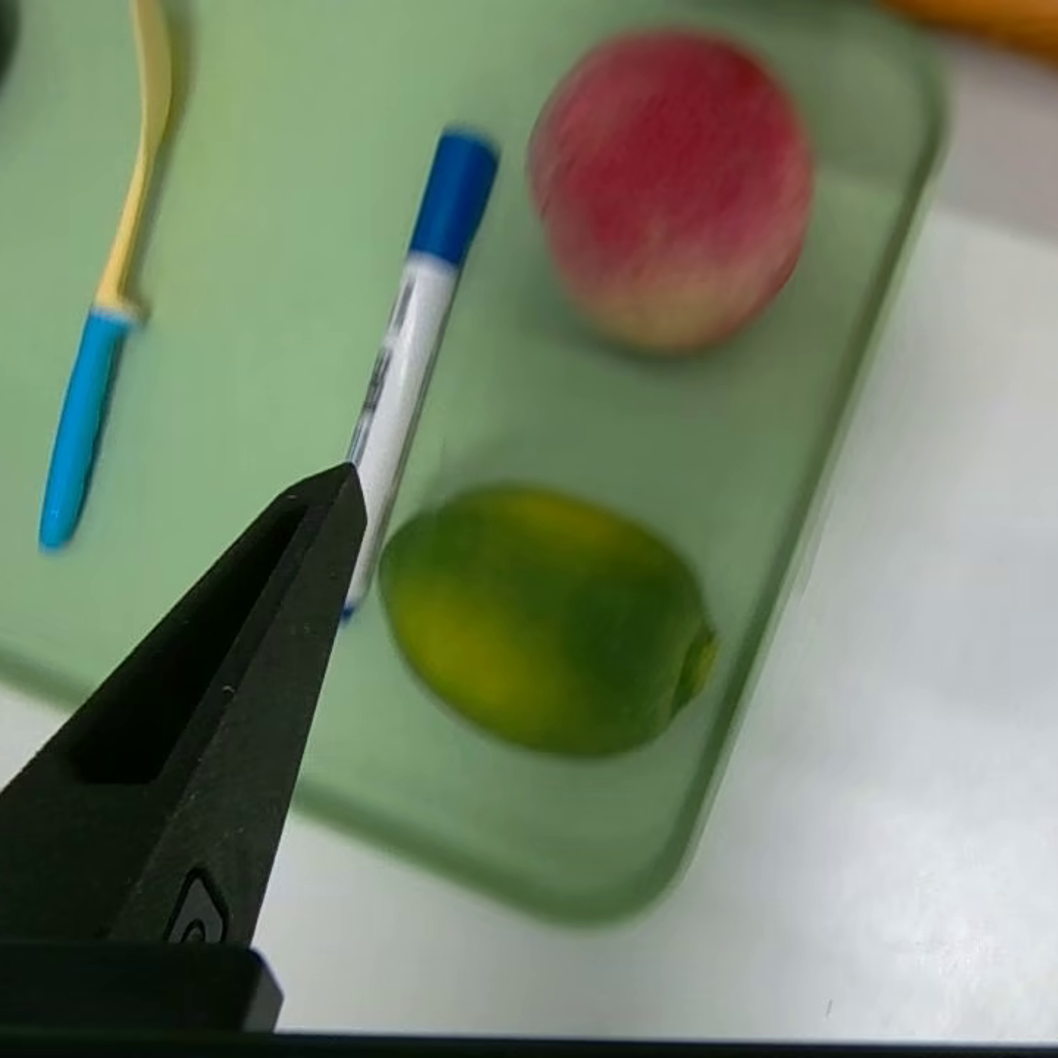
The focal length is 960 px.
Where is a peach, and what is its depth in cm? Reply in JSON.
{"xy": [667, 187], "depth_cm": 21.0}
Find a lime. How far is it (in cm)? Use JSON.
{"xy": [544, 619], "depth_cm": 21.5}
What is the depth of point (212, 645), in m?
0.10
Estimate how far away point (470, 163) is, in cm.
27.1
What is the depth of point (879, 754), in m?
0.26
